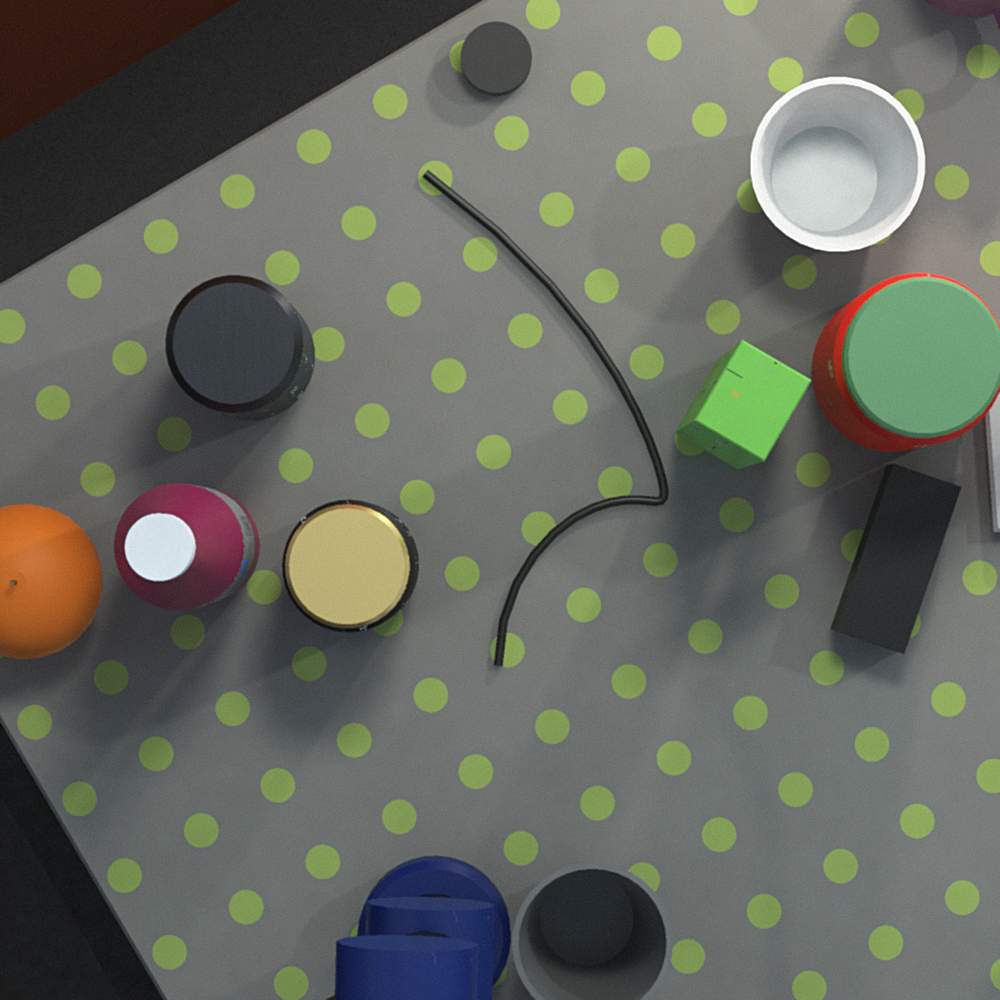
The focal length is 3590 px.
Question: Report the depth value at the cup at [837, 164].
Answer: Roughly 1.83m from the viewpoint.

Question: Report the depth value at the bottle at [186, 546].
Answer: Roughly 1.60m from the viewpoint.

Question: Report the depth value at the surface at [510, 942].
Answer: Roughly 1.80m from the viewpoint.

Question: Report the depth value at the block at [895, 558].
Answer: Roughly 1.80m from the viewpoint.

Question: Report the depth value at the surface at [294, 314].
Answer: Roughly 1.72m from the viewpoint.

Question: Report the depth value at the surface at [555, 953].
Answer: Roughly 1.83m from the viewpoint.

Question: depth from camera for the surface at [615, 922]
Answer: Looks like 1.83m.

